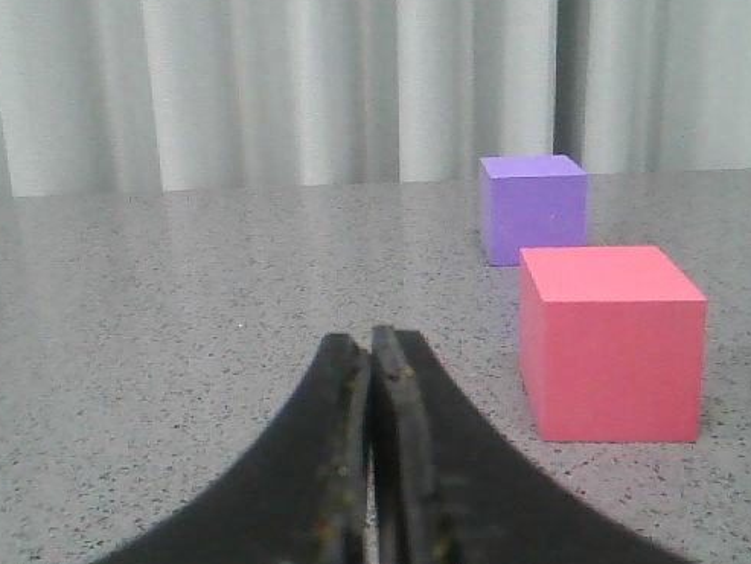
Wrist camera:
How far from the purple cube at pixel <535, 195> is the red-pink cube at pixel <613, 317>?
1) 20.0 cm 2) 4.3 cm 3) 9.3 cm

1) 20.0 cm

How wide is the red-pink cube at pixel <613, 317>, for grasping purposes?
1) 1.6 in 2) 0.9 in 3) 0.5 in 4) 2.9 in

4) 2.9 in

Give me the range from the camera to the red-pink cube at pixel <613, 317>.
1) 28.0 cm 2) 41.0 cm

1) 28.0 cm

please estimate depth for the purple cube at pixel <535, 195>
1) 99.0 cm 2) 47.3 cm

2) 47.3 cm

